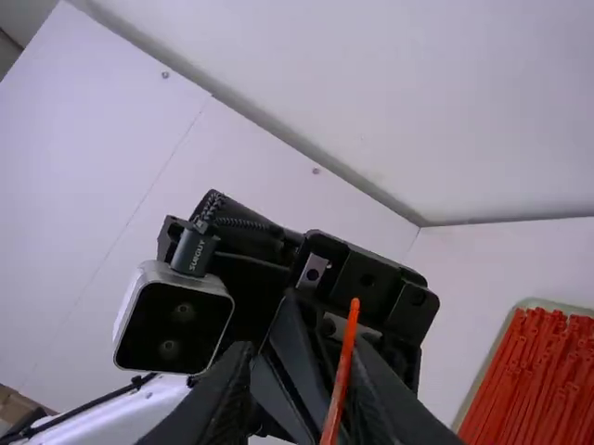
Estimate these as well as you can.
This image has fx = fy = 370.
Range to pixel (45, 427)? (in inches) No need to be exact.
11in
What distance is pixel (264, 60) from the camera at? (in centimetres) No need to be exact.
66cm
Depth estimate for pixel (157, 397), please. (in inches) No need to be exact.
10in
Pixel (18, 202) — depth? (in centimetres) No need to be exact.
77cm
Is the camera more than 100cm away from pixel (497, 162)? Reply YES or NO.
NO
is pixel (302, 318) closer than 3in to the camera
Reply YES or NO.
NO
